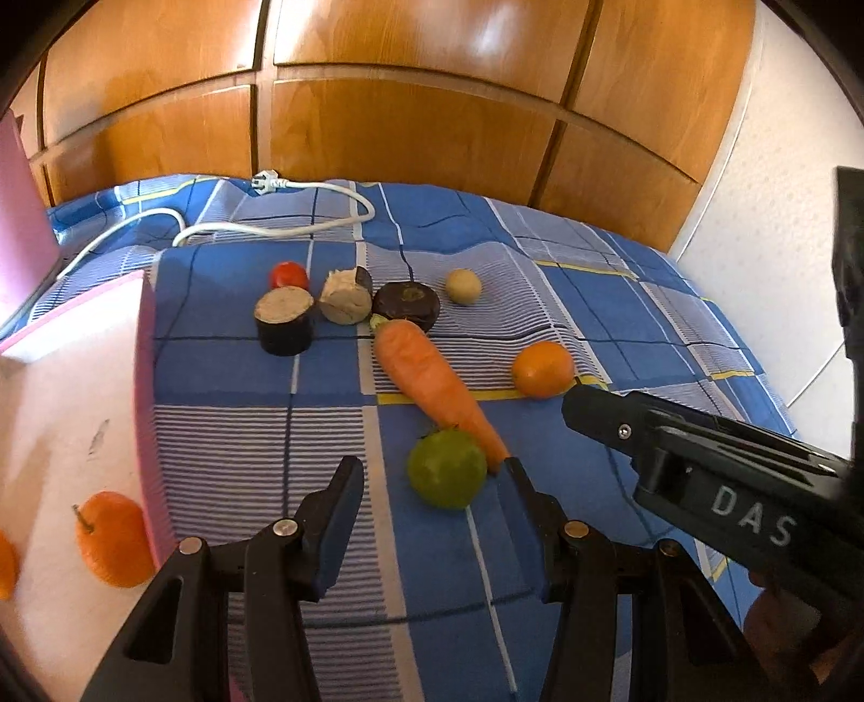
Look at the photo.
Query: Of the green tomato located at [445, 464] and the carrot located at [406, 354], which sits deeper in the scene?
Result: The carrot is the more distant one.
Query: Set the gripper width for the green tomato located at [445, 464]: how wide is it?
Result: I'd put it at 3.2 cm.
Query: Tell me the distance between the green tomato located at [445, 464] and the carrot located at [406, 354].
Result: It comes to 6.1 cm.
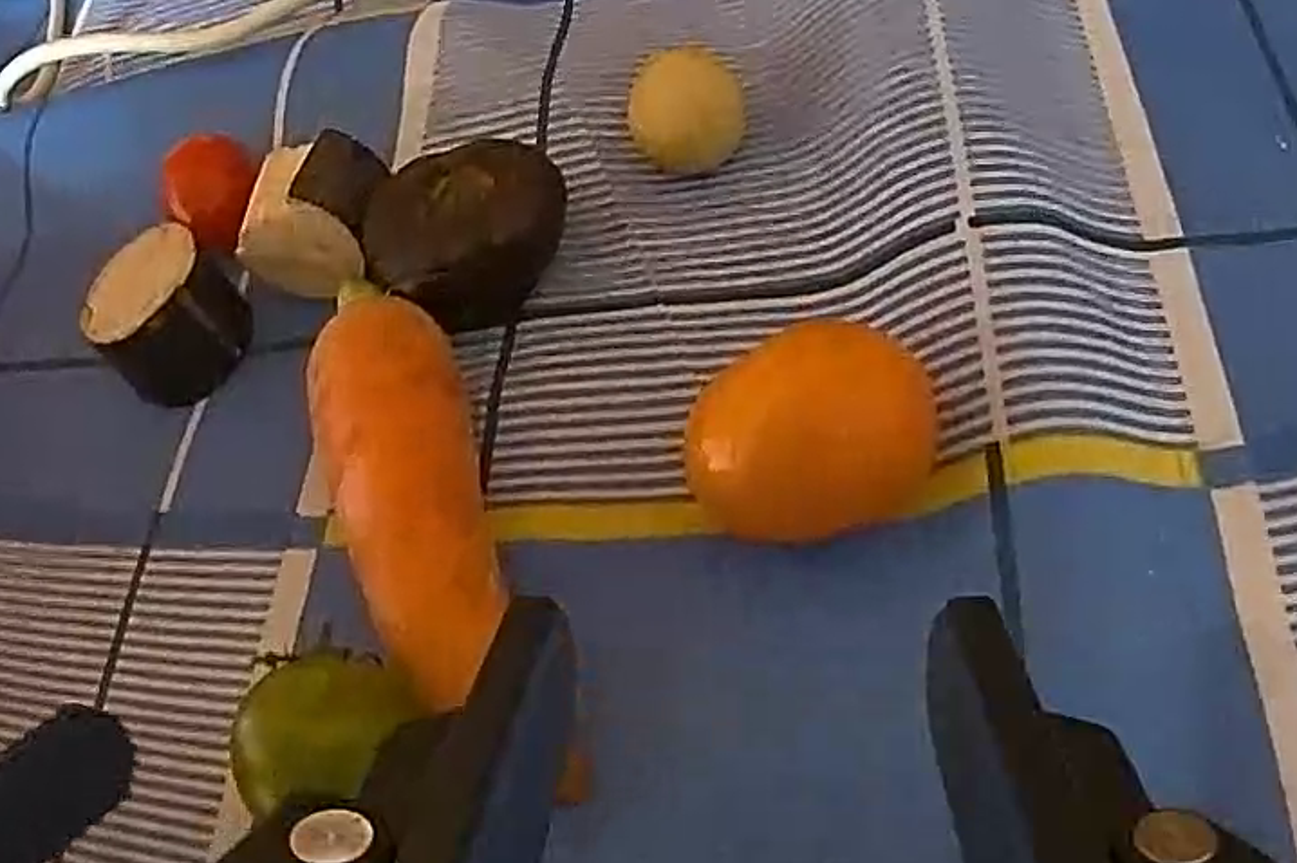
Query: Of the red tomato located at [206, 172] and the orange located at [808, 441], which sits deeper in the scene?
Result: The red tomato is the more distant one.
Query: Set the gripper width for the orange located at [808, 441]: how wide is it?
Result: I'd put it at 3.9 cm.
Query: Tell me the distance between the orange located at [808, 441] and the red tomato located at [206, 172].
Result: It comes to 17.1 cm.
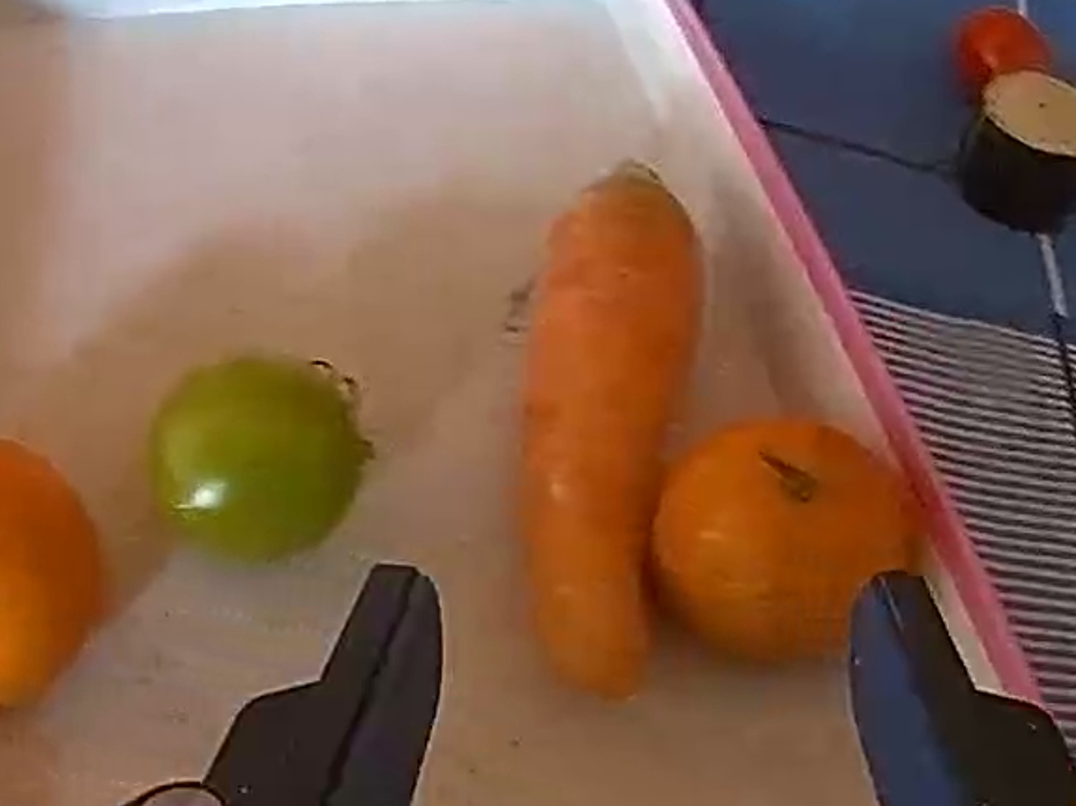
Query: Of the red tomato located at [998, 40] and the green tomato located at [259, 446], which sits deeper in the scene?
Result: The red tomato is the more distant one.
Query: Set the gripper width for the carrot located at [612, 328]: how wide is it?
Result: I'd put it at 2.3 cm.
Query: Tell me the distance between the green tomato located at [259, 446] and the red tomato located at [998, 40].
Result: It comes to 22.2 cm.
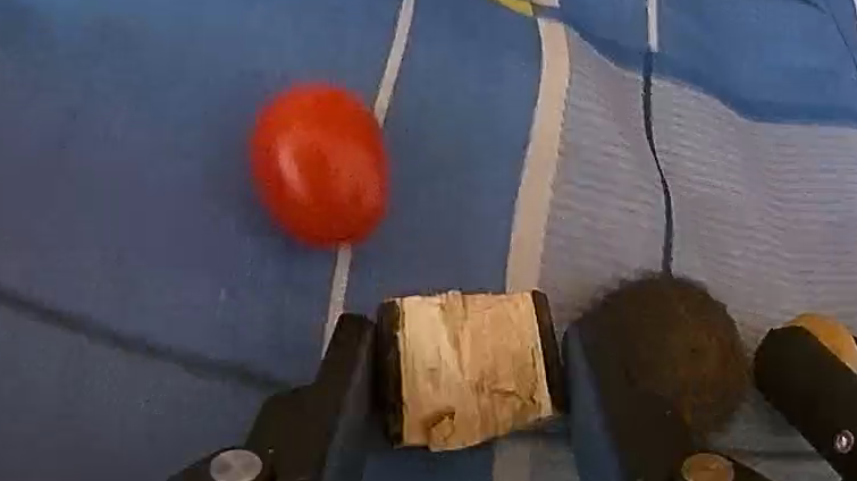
Query: Set the gripper width for the small red tomato located at [318, 146]: how wide is it?
Result: I'd put it at 2.5 cm.
